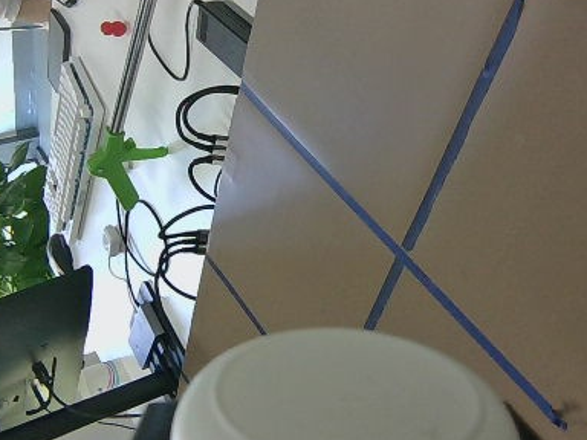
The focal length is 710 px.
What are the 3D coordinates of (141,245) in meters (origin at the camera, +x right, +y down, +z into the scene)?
(-0.253, 0.042, 1.182)

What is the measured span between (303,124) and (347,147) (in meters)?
0.058

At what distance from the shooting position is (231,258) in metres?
0.783

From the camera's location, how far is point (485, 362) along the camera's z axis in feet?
1.687

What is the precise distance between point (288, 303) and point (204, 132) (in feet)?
0.903

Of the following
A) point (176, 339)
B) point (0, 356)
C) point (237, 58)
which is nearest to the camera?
point (237, 58)

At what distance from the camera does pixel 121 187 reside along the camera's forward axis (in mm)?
1000

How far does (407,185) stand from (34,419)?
81.8 centimetres

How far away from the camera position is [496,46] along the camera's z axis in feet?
1.411

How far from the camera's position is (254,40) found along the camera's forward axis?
2.065 ft

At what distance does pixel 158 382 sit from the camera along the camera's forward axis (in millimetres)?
1165

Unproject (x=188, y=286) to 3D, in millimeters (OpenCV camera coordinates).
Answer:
(-148, 94, 1010)

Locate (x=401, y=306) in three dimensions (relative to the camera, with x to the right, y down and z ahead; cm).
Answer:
(8.5, 6.8, 57.2)

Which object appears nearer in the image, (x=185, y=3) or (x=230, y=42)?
(x=230, y=42)

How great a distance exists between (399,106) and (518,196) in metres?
0.111

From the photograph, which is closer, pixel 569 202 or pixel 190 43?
pixel 569 202

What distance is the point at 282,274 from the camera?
2.319ft

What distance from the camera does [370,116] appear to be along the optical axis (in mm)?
538

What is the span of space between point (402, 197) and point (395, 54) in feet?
0.351

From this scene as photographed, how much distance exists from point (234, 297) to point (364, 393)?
696mm

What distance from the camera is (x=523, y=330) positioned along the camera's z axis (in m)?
0.477

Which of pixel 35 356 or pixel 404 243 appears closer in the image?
pixel 404 243

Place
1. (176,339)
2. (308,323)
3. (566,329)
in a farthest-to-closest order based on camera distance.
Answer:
(176,339), (308,323), (566,329)
